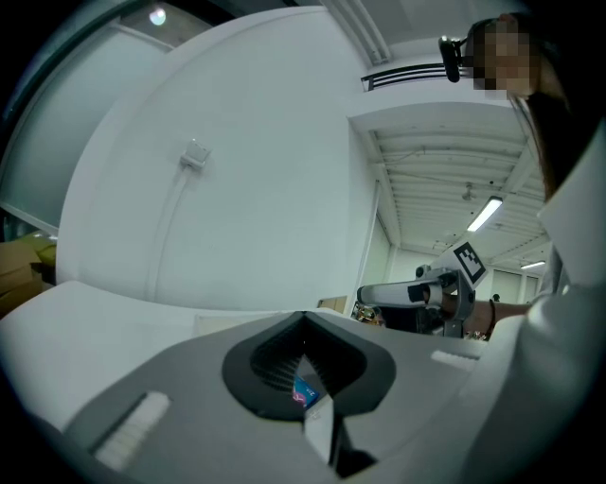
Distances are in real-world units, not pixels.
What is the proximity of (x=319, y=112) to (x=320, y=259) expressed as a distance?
108.6cm

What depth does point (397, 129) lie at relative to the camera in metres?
1.243

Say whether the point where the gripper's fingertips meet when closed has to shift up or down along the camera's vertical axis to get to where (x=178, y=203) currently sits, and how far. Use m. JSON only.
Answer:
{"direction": "up", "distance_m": 0.180}

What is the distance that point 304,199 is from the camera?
2.758ft

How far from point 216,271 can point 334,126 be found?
1.304m

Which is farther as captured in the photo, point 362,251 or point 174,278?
point 362,251

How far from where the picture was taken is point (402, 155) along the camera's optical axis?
1.534m

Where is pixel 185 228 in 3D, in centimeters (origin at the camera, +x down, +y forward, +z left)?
(-4.6, 41.0, 40.1)

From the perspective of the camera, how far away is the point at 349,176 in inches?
49.44

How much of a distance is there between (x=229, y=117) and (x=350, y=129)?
1.239m

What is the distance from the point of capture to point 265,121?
1.811 ft

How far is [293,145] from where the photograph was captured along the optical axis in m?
0.701

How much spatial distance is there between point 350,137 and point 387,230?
3.399m

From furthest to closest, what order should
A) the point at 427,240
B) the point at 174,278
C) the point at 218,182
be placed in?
the point at 427,240 → the point at 218,182 → the point at 174,278

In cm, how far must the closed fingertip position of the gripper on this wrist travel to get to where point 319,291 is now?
109.2

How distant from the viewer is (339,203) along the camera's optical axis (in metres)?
1.164

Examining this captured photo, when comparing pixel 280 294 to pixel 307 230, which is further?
pixel 307 230

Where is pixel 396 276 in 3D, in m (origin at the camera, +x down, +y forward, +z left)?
(1.314, 4.719, -3.531)

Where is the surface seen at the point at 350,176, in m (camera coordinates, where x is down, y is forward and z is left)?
(-0.633, 1.272, -0.471)

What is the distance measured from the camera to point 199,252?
45.8cm

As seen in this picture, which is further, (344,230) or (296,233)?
(344,230)

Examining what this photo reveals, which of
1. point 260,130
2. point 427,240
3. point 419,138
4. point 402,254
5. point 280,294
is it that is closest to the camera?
point 260,130

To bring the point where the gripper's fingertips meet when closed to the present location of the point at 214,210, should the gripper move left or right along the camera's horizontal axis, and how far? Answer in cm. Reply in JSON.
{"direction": "left", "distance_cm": 33.6}

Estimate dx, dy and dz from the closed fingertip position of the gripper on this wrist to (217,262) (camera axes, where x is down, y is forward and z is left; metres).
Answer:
(0.029, 0.406, 0.343)

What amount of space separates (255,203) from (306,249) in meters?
0.451

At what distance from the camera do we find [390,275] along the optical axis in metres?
4.798

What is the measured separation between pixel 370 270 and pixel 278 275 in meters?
3.124
